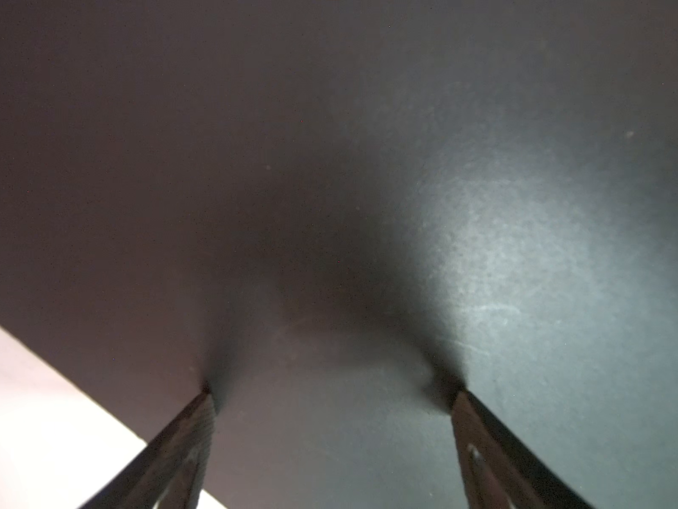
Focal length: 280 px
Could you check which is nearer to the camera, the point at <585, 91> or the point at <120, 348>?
The nearer one is the point at <585, 91>.
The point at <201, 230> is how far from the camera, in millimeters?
69 mm.
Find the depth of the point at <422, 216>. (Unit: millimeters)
70 mm or so.
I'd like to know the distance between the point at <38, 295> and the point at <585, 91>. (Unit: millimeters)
That's roughly 138 mm.
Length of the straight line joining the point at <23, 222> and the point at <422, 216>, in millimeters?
Best guess: 97 mm.
